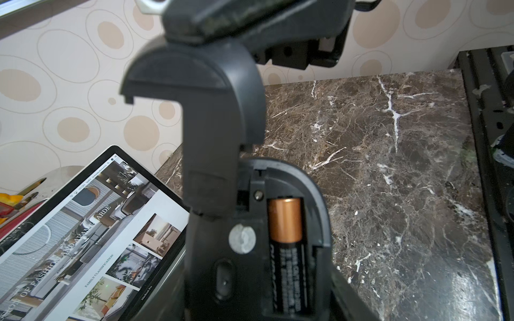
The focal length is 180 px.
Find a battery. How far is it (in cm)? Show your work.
Position in the image: (284, 209)
Edges: (270, 257), (305, 255)
Size in the image = √((305 − 270)² + (257 − 255)²) = 35 px
Real size ≈ 1.3 cm
Depth = focal length × real size / size in the image = 180 × 1.3 / 35 = 6.7 cm
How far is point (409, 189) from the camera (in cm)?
28.5
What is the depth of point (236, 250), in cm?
6.7
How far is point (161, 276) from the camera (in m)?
0.33
